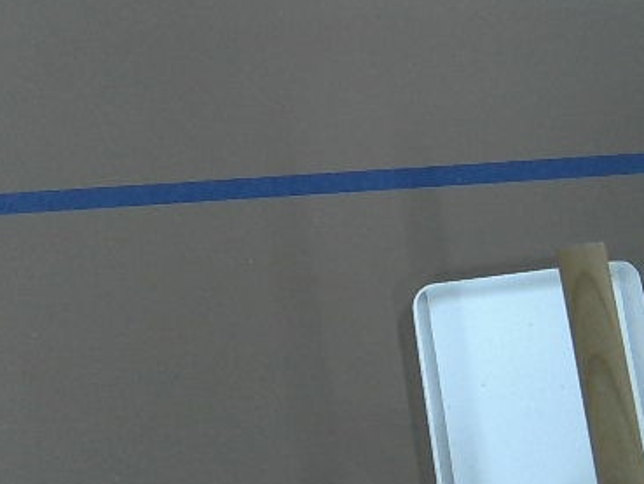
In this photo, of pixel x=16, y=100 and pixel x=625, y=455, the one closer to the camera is pixel x=625, y=455.
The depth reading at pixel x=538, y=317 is 38 cm.
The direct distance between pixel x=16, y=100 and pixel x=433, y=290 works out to 22 cm.
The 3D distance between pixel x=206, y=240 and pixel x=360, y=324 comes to 8 cm.
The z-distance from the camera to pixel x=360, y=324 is 38 cm.
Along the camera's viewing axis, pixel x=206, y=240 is 38 cm out.
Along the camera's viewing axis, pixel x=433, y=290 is 38 cm out.
